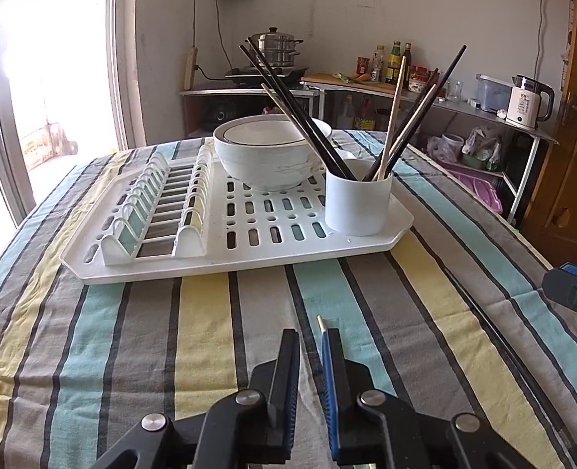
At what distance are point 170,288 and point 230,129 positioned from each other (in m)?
0.244

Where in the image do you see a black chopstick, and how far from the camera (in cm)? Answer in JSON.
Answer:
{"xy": [512, 359], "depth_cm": 18.7}

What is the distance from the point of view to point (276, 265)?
0.285 m

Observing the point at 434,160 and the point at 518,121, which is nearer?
the point at 518,121

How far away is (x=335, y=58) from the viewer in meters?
1.530

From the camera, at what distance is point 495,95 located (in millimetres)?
1137

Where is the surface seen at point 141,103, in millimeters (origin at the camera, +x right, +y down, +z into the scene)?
(-691, -616, 1223)

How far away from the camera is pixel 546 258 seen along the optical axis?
4.257 feet

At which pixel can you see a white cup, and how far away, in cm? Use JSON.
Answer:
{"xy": [358, 198], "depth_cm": 28.4}

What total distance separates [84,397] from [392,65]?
175.2cm

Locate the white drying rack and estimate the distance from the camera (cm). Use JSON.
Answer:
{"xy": [238, 253], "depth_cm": 28.7}

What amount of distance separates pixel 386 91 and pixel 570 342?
1.209 meters

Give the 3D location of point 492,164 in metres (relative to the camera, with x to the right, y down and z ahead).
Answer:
(1.095, -0.408, 1.369)

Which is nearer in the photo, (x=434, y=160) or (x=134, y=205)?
(x=134, y=205)

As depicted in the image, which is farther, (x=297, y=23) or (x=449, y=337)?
(x=297, y=23)

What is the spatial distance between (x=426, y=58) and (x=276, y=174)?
5.021 feet

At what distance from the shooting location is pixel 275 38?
1.301 metres

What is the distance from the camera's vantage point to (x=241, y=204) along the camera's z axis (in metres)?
0.371

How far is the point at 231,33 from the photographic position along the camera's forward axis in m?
1.585

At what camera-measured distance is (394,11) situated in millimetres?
1271
